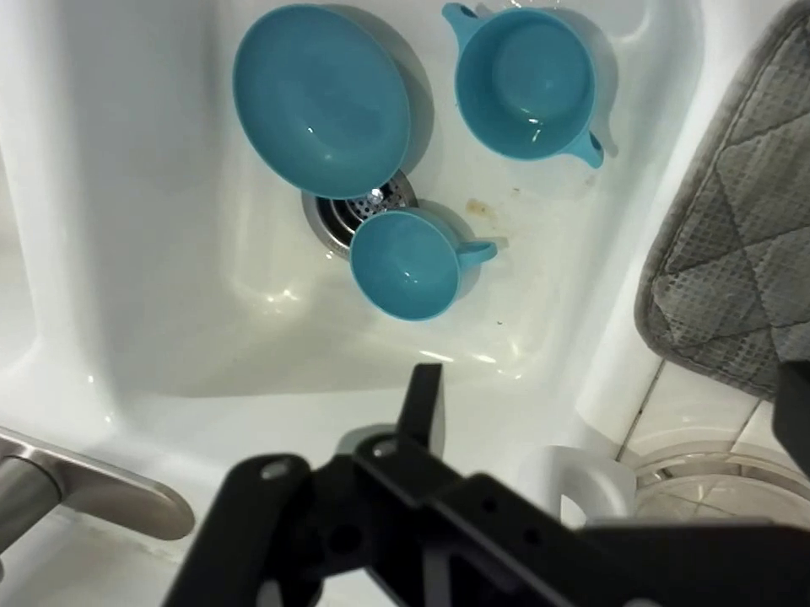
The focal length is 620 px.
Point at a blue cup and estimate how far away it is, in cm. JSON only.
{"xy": [405, 265], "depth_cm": 55.0}
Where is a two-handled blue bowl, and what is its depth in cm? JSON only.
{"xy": [526, 83], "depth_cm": 45.3}
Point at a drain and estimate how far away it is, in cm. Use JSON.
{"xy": [330, 227], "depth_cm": 56.5}
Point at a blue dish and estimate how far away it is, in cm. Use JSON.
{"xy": [321, 101], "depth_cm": 49.6}
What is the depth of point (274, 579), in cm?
8.5
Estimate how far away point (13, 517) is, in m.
0.48
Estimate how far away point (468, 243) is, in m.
0.52
